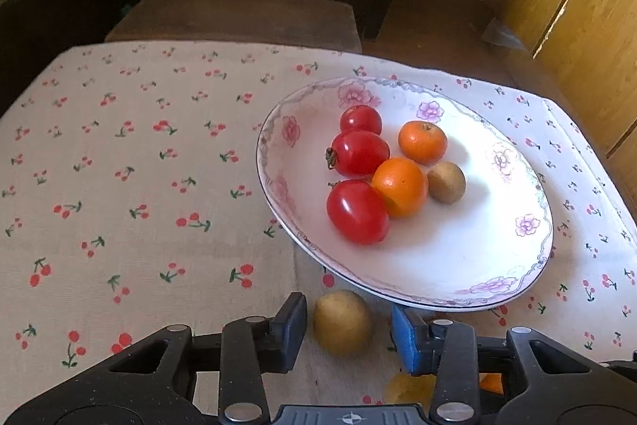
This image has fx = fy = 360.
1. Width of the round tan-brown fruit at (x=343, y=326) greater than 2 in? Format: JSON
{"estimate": false}
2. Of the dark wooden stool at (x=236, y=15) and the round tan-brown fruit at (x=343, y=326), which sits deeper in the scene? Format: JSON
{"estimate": "dark wooden stool"}
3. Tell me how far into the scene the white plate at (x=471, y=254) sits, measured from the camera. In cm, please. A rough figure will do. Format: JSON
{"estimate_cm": 21}
